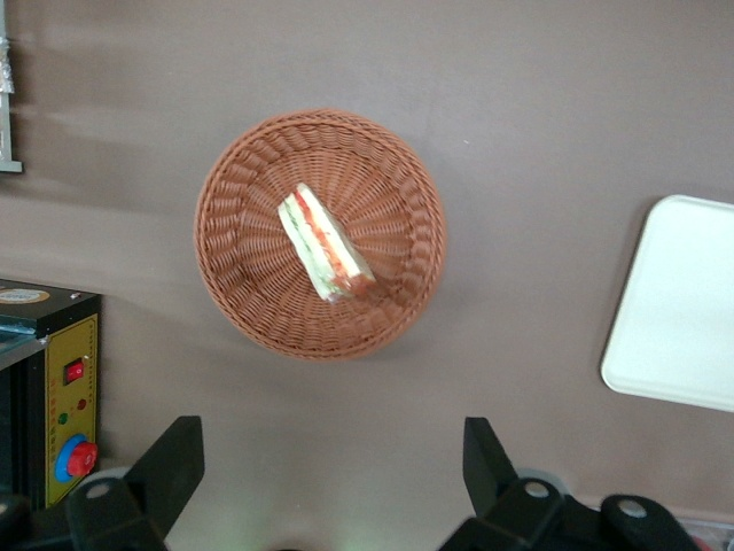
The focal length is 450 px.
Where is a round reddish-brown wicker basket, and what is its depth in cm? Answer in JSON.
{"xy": [241, 230], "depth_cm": 55.8}
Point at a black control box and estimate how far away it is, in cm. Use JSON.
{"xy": [52, 390], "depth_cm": 51.0}
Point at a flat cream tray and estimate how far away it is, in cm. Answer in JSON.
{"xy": [682, 310], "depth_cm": 58.1}
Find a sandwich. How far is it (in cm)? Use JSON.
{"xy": [325, 245], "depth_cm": 47.7}
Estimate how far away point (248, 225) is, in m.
0.556
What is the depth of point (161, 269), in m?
0.583
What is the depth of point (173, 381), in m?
0.617
